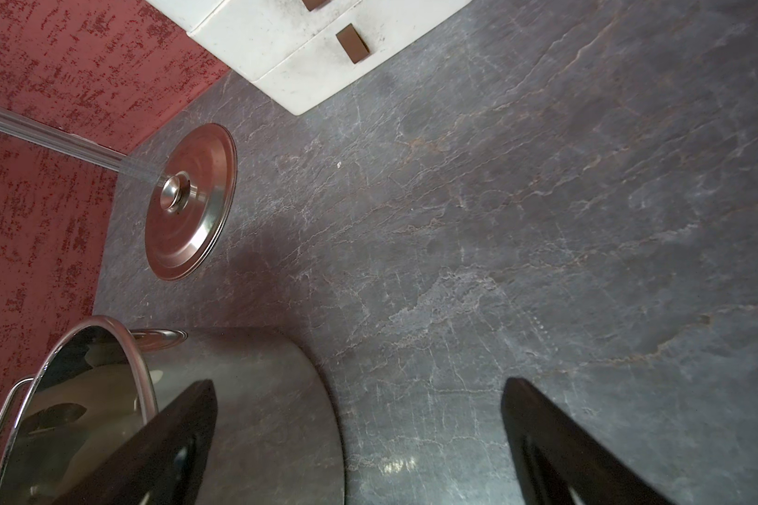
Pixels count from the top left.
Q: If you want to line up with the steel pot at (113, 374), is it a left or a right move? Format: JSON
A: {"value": "left"}
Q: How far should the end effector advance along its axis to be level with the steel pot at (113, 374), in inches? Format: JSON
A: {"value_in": 6.1}
